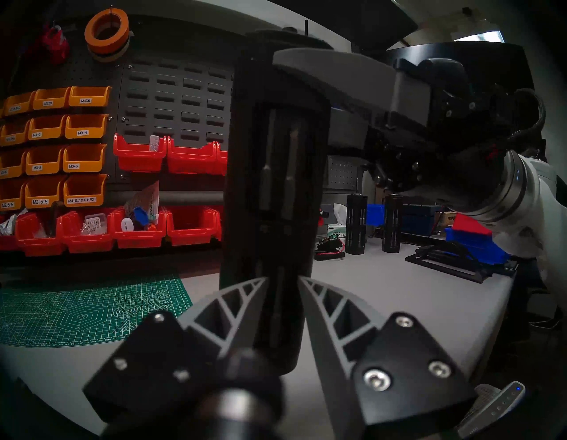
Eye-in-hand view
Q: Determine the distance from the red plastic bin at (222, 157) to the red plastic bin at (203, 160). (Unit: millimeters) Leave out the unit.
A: 45
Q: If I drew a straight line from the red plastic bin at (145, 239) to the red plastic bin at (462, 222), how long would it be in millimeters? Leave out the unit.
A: 821
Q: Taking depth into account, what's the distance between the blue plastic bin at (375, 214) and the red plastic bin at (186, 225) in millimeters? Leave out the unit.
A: 680
